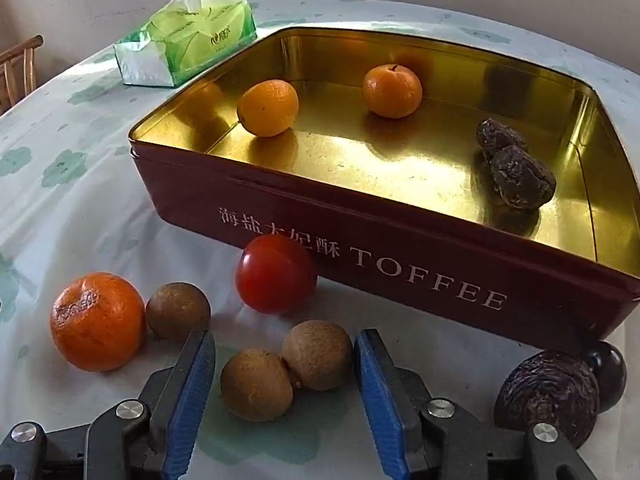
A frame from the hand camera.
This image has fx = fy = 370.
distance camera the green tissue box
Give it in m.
Roughly 0.303 m.

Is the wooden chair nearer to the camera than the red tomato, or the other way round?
The red tomato.

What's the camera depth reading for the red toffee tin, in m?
Roughly 0.121 m.

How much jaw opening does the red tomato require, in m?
Roughly 0.030 m.

